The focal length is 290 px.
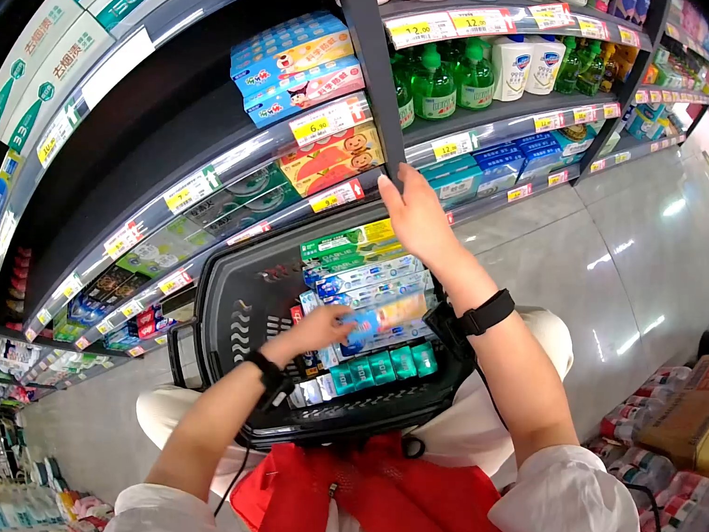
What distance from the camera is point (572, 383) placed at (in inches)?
28.22

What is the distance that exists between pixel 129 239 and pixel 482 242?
35.14 inches

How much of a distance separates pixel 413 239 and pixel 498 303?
105 mm

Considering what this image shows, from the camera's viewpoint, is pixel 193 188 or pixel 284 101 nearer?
pixel 284 101

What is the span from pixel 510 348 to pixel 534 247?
718 millimetres

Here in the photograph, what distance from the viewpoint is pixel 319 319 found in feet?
1.469

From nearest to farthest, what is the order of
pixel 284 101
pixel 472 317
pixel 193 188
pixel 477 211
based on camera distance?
pixel 472 317 < pixel 284 101 < pixel 193 188 < pixel 477 211

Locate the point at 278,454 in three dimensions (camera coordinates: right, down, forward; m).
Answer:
(-0.114, 0.284, 0.359)

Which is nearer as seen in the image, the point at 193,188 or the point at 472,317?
the point at 472,317

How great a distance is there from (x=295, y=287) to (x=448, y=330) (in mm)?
545

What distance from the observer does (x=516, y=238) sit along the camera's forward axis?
81.4 centimetres

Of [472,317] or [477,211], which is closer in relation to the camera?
[472,317]

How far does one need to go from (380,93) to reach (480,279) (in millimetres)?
252

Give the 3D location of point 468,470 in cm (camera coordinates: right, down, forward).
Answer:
(15.0, 25.9, 28.0)

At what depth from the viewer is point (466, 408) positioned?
311 millimetres

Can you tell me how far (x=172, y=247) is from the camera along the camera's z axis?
49.6 cm

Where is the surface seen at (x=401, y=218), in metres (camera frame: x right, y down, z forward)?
(0.048, -0.048, 0.291)

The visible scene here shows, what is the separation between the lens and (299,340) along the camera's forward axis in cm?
41.4

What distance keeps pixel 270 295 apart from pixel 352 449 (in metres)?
0.427

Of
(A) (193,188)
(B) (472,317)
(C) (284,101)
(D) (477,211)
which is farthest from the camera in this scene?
(D) (477,211)

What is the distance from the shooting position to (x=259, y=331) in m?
0.670

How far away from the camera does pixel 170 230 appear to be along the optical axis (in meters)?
0.448

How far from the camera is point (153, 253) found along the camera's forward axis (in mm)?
479
